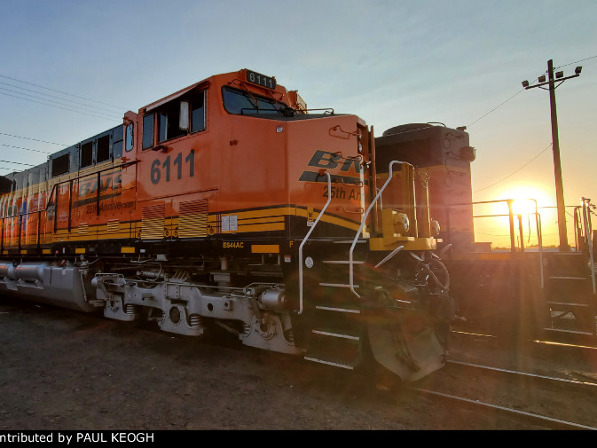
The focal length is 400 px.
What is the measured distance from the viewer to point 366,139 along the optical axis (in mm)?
5222

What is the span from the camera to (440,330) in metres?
4.91

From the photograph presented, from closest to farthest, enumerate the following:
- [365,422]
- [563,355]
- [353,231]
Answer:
1. [365,422]
2. [353,231]
3. [563,355]

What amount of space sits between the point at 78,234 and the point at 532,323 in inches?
336

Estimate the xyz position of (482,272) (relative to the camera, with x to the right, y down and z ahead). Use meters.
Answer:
(3.11, 0.83, 7.18)

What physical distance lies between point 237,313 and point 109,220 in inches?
143

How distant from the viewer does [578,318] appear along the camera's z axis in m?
6.90

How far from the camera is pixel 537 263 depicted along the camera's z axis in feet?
23.0

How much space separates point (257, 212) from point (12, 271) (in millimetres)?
8362

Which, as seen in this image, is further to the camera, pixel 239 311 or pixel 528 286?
pixel 528 286

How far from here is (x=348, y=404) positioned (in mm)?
3995

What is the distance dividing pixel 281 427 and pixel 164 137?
14.8 ft

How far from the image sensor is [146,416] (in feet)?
11.7

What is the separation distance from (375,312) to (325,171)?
1.85 m

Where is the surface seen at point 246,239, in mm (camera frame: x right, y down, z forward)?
(-673, 188, 4940)

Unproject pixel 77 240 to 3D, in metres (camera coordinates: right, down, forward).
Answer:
(-4.63, 0.35, 7.83)

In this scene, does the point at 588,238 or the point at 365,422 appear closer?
the point at 365,422

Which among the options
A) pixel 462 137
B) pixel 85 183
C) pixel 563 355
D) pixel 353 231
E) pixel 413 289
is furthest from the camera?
pixel 462 137

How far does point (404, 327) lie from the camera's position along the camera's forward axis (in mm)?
4151

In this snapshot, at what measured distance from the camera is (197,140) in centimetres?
549

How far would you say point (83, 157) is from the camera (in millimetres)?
8293

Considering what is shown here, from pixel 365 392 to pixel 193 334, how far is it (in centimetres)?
246
